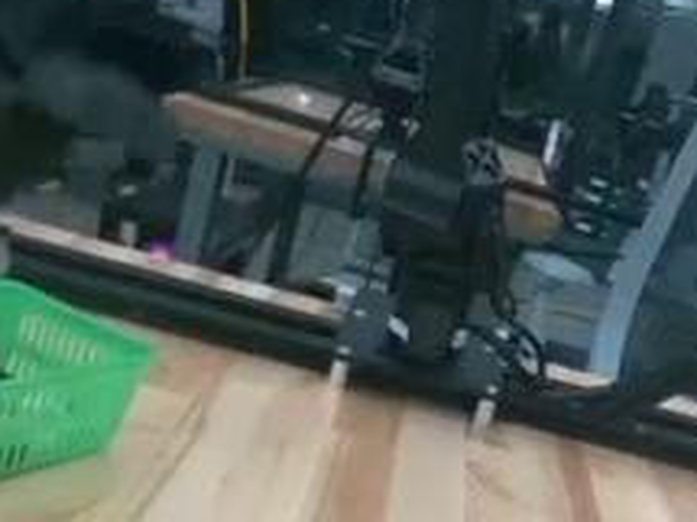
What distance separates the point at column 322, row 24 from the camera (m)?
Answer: Approximately 3.73 m.
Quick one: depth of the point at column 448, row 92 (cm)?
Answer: I'd estimate 71 cm.
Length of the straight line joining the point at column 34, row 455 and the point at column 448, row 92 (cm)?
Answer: It comes to 35 cm.
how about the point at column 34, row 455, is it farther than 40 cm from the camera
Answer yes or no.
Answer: yes
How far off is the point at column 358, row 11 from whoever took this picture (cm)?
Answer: Roughly 370 cm from the viewpoint.
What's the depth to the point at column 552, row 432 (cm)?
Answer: Close to 75 cm.
